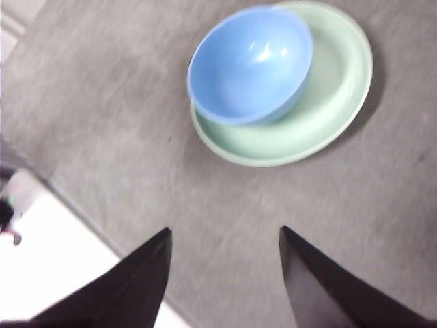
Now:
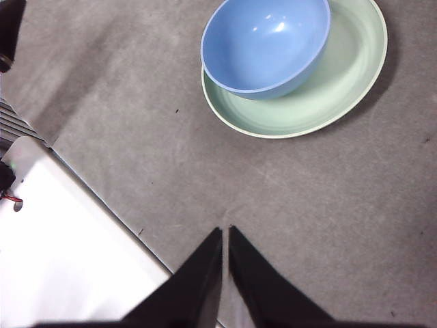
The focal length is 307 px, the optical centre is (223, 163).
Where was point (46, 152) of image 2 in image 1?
[42, 185]
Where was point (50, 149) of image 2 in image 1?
[47, 182]
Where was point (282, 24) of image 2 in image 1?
[268, 50]
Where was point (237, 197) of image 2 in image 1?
[234, 225]
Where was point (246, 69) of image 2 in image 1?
[236, 95]
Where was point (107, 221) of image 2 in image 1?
[104, 254]
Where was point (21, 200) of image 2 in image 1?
[20, 234]
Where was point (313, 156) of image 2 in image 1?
[307, 179]
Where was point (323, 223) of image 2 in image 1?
[322, 247]
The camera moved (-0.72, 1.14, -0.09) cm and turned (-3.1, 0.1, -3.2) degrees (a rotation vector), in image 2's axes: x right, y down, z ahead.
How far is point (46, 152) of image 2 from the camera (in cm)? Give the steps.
Match in image 1: (42, 185)
Lens distortion: small
With the camera's turn undone = (42, 185) rotated by (3.1, -0.1, 3.2) degrees = (41, 158)
Disparity in y = 158 - 152 = 6 px, too small to triangulate
Depth ~ 47.2 cm
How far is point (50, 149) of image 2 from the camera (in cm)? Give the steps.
Match in image 1: (47, 182)
Lens distortion: small
With the camera's turn undone = (47, 182) rotated by (3.1, -0.1, 3.2) degrees = (46, 156)
Disparity in y = 156 - 149 = 7 px, too small to triangulate
Depth ~ 48.0 cm
